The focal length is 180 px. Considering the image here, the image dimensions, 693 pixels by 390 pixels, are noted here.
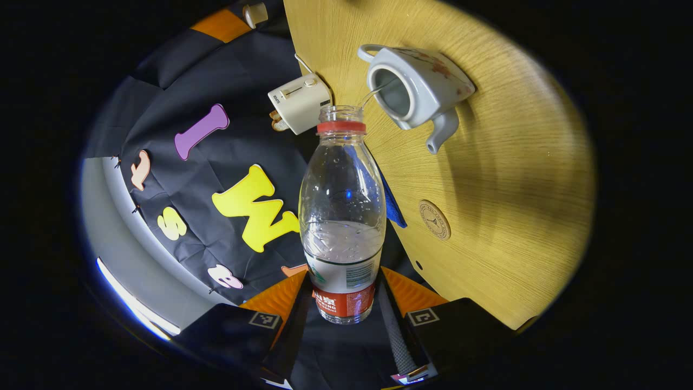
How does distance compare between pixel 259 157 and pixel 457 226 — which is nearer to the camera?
pixel 457 226

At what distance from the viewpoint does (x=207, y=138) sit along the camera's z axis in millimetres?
540

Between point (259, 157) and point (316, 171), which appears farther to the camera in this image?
point (259, 157)

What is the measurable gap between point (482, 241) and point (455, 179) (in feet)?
0.362

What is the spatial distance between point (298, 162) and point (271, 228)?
1.096 feet

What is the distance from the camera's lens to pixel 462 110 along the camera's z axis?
109mm

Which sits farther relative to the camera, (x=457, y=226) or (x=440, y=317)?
(x=457, y=226)

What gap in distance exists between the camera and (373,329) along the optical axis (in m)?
0.678

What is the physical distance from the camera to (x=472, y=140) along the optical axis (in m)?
0.122

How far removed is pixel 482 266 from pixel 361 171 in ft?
0.905

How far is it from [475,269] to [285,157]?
0.711m

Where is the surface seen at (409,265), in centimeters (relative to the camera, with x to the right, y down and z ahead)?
(31.2, 37.1, 75.4)

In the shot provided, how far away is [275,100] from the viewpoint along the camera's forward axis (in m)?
0.344

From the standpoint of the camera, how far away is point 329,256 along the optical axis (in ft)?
0.321

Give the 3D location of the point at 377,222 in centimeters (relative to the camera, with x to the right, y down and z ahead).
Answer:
(1.9, 1.6, 10.2)

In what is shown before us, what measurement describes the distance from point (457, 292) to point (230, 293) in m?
1.194

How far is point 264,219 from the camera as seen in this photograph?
0.673 meters

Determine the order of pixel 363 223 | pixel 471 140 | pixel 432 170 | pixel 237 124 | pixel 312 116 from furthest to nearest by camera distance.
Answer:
pixel 237 124, pixel 312 116, pixel 432 170, pixel 471 140, pixel 363 223

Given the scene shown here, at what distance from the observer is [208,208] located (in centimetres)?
65.1

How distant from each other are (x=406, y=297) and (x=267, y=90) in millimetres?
781

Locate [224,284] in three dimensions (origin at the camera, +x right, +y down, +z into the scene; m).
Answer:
(-0.738, 0.590, 0.736)

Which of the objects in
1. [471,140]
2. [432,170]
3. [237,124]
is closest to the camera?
[471,140]

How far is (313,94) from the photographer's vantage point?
1.138 feet
